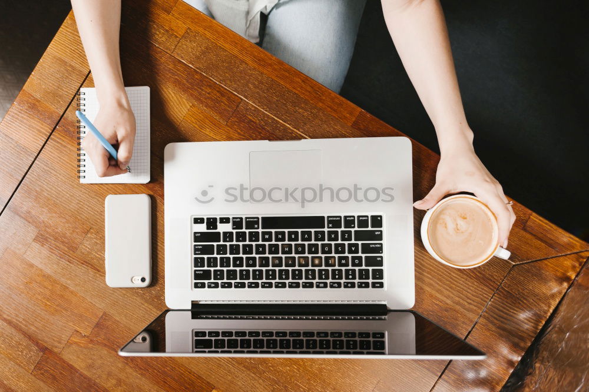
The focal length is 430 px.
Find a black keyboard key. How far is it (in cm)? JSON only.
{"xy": [293, 222], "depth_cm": 62.1}
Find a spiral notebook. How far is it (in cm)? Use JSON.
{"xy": [139, 145], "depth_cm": 65.2}
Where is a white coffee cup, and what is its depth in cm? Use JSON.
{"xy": [476, 263], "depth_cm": 56.5}
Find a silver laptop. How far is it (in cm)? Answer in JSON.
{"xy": [290, 252], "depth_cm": 62.0}
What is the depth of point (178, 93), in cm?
66.3
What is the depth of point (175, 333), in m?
0.56
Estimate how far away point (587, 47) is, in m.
0.91
